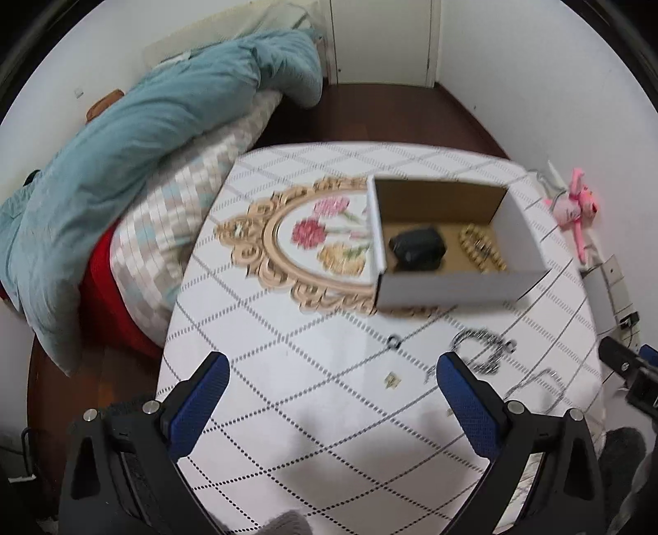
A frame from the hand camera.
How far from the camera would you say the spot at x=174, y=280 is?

12.1 inches

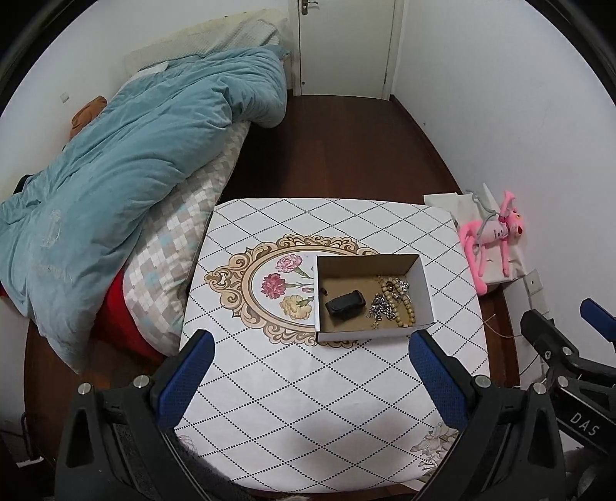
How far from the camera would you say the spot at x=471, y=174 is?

37.3 inches

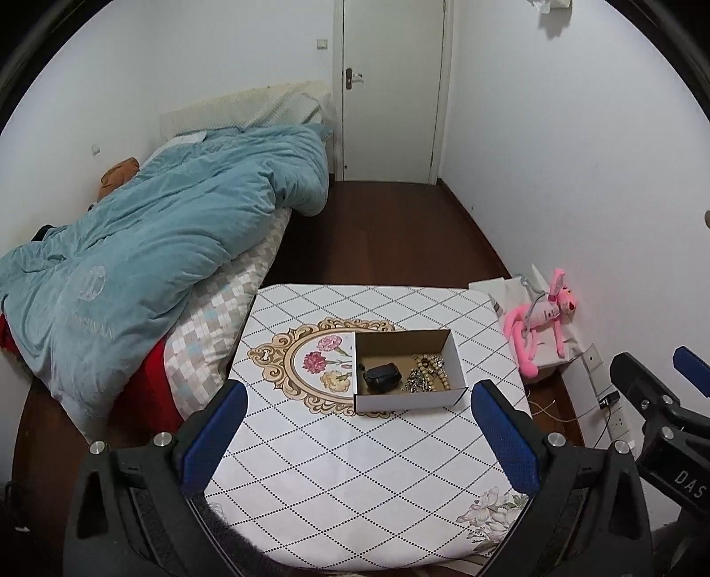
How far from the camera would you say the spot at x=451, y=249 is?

61.8 inches

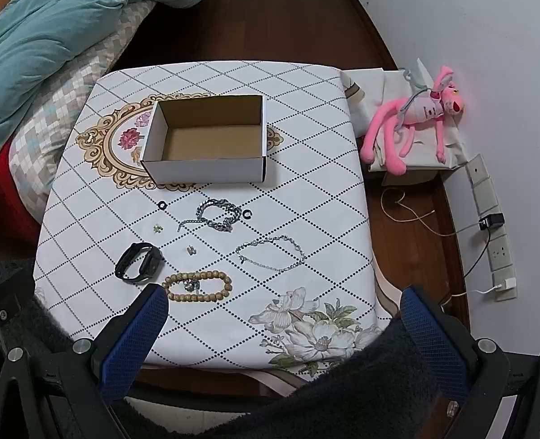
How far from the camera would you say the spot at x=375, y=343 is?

13.1 inches

